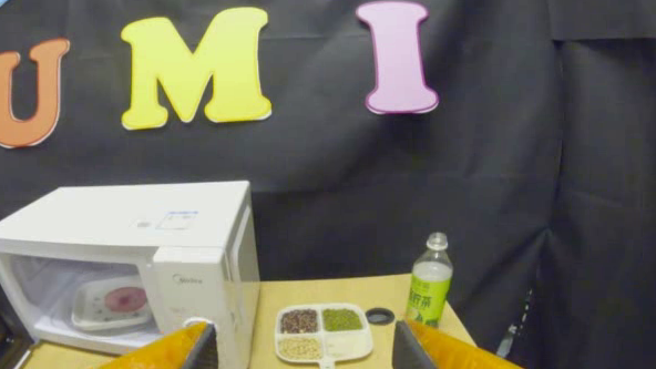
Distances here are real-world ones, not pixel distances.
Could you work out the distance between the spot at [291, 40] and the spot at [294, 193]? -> 39.6 cm
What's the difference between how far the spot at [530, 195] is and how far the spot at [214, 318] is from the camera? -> 43.8 cm
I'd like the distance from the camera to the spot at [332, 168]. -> 79.1 cm
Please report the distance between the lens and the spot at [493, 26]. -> 72.4 cm
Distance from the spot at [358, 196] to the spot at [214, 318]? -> 50.0 cm
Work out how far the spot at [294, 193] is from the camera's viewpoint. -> 79.8 cm
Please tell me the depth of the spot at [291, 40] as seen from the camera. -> 73.3 cm
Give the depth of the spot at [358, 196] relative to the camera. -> 81.0 cm
